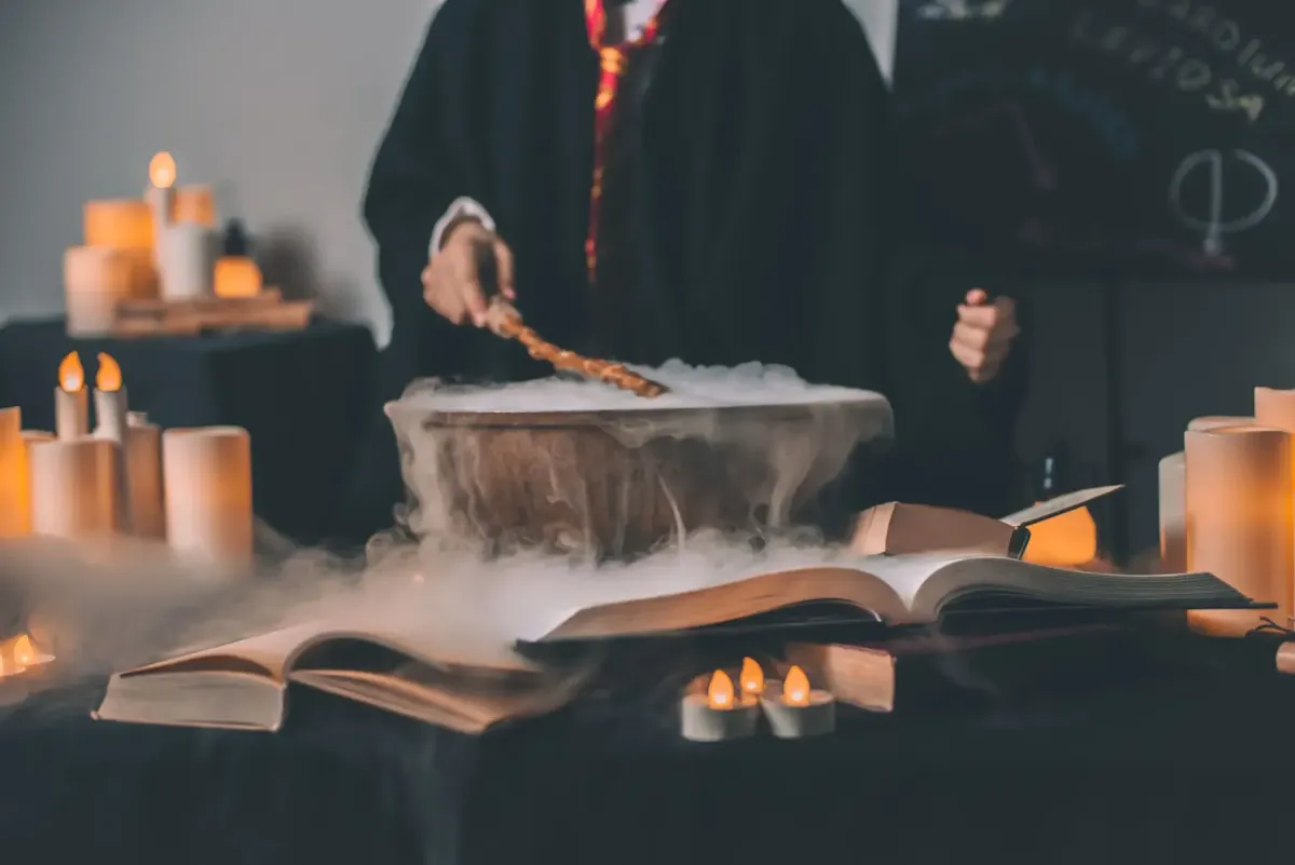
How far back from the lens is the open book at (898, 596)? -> approximately 4.1 feet
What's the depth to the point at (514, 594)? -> approximately 4.4 feet
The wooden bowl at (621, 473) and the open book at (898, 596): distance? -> approximately 0.7 feet
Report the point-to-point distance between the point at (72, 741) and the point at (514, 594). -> approximately 1.0 feet
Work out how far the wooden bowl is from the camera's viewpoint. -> approximately 4.5 feet
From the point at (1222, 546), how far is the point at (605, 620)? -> approximately 1.4 feet
